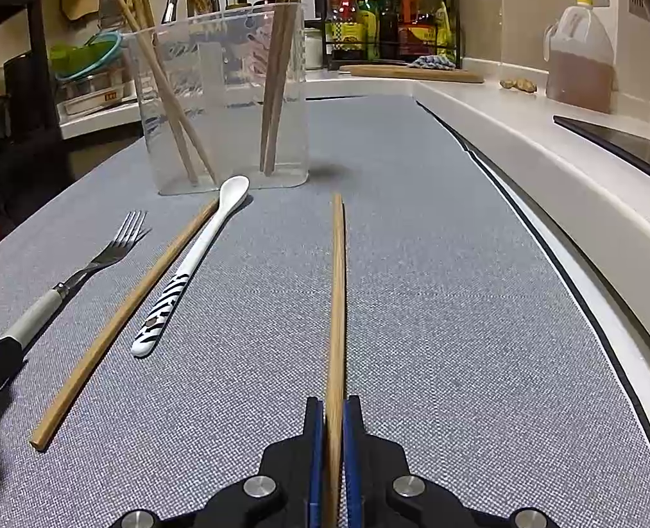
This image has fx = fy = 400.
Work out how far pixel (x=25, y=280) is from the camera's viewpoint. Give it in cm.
22.9 cm.
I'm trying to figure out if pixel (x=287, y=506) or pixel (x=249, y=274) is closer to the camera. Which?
Pixel (x=287, y=506).
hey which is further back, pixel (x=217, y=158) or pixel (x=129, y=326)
Pixel (x=217, y=158).
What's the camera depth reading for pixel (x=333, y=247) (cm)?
22.8 cm.
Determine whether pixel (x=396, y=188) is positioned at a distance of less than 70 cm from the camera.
Yes.
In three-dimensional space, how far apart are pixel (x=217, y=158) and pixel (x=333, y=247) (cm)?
16.2 cm.
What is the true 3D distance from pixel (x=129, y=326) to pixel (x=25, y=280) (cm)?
13.5 cm.
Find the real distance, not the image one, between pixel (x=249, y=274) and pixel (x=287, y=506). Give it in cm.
15.0 cm.
